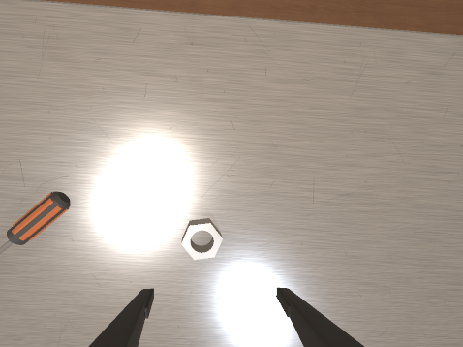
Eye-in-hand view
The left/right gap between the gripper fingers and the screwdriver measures 15.2 cm left.
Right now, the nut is 9.9 cm from the gripper tips.
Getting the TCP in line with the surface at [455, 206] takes 23.7 cm right and 2.2 cm up.
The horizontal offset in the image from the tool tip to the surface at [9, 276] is 19.0 cm left.
